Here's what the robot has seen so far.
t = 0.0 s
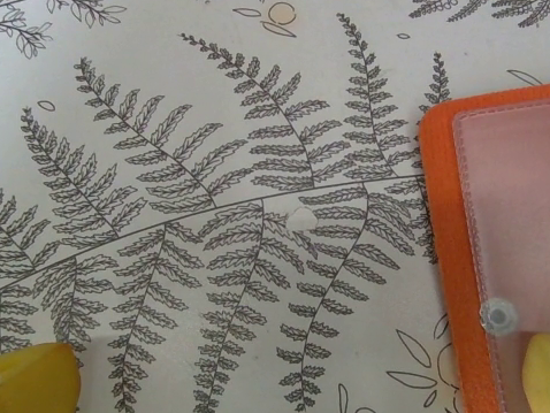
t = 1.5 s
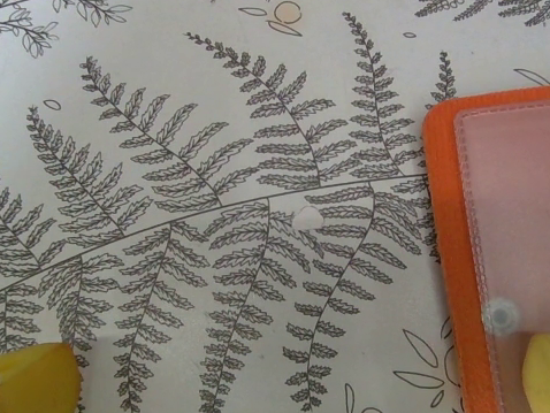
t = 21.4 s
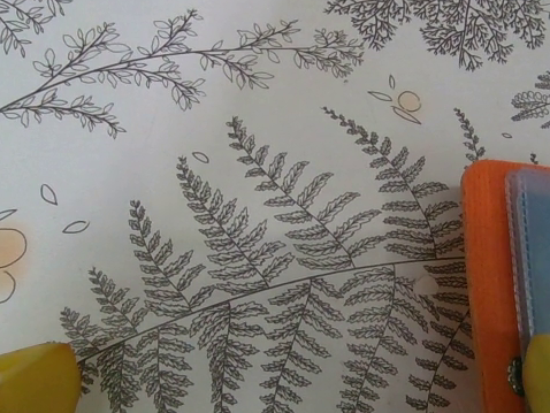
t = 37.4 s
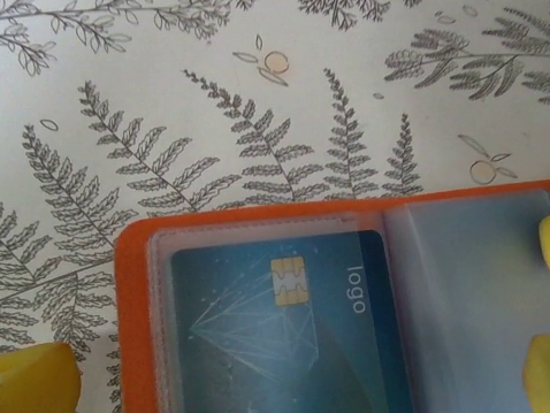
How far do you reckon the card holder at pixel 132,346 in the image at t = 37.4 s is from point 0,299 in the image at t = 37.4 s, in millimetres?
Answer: Close to 40mm.
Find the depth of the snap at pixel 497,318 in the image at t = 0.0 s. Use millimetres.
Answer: About 98mm from the camera.
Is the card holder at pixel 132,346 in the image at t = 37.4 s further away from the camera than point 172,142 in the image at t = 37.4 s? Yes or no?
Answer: no
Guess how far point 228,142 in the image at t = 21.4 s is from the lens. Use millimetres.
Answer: Roughly 134mm from the viewpoint.
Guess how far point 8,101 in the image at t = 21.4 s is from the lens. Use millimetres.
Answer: It's roughly 132mm from the lens.
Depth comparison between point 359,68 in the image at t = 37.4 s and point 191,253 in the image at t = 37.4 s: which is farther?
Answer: My answer is point 359,68 in the image at t = 37.4 s.
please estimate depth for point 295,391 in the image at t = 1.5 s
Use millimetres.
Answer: 100mm, roughly.
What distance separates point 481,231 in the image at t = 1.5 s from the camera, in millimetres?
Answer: Maybe 104mm.
